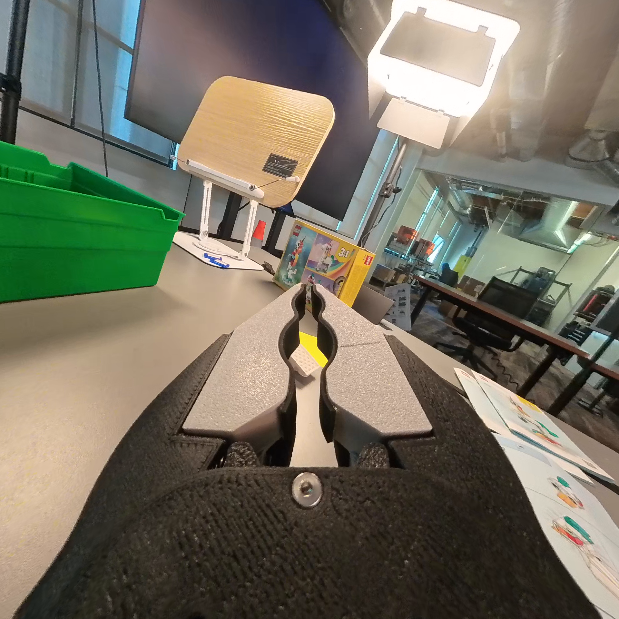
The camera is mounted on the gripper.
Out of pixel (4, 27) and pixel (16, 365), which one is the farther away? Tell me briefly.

Pixel (4, 27), I'd say.

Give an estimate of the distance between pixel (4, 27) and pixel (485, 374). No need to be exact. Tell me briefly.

Just about 183 inches.

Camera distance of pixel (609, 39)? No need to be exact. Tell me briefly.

It's 90 inches away.

